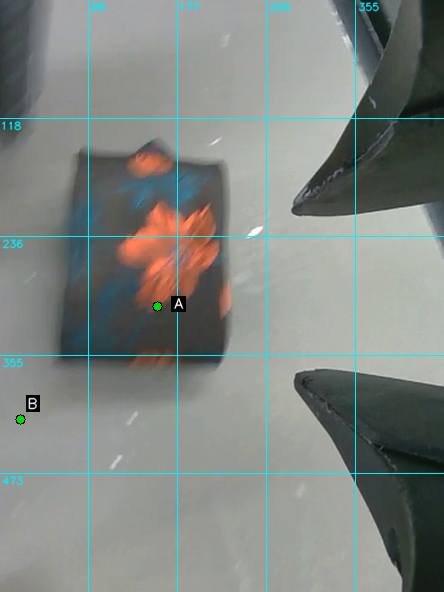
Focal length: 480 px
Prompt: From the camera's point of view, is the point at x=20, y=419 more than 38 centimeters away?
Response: no

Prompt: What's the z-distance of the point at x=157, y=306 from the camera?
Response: 19.5 centimeters

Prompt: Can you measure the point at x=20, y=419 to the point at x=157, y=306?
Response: 9.0 centimeters

